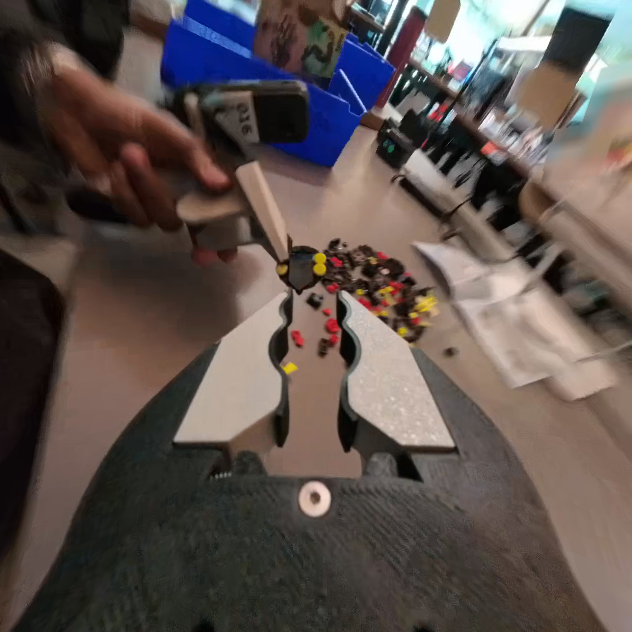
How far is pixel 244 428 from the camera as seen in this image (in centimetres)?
6.6

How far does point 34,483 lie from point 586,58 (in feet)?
7.423

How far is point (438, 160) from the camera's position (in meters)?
2.412

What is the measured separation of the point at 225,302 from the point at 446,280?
1.130 feet

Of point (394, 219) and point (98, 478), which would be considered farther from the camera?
point (394, 219)

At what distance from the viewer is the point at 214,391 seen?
2.99 inches

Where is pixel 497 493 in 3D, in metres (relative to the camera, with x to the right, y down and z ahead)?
(0.037, 0.036, 0.054)

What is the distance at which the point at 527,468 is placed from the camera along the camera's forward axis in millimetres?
261

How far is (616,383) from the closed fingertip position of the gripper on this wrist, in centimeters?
57.3

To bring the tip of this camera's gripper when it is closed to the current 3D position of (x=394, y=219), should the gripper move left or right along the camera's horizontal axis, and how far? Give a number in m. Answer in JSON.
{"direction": "right", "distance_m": 0.143}

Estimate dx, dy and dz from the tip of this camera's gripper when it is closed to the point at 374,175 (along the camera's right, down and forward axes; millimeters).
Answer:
(125, -285, 415)

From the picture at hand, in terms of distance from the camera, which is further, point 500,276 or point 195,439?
point 500,276

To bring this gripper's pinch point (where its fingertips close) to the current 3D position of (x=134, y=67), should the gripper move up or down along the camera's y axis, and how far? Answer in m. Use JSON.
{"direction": "up", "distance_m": 0.380}

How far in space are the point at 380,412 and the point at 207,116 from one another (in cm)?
20.3

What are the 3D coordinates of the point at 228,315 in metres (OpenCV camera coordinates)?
(-0.078, -0.001, 0.238)

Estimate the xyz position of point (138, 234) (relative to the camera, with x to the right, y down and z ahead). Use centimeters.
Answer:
(-16.7, -7.7, 24.9)

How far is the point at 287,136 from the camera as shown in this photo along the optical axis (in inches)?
9.83

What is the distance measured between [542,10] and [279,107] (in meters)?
8.421

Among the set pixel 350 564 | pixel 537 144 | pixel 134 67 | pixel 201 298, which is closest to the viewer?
pixel 350 564

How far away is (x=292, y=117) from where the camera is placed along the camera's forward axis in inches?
9.35

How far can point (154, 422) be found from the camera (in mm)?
68

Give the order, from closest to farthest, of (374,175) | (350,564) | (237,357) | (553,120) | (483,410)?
(350,564), (237,357), (483,410), (374,175), (553,120)

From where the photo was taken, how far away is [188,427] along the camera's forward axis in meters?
0.067

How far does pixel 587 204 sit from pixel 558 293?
1923 millimetres

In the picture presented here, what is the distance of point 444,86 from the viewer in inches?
75.32

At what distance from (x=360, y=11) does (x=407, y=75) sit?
5.470ft

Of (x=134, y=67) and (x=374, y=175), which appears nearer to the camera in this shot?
(x=134, y=67)
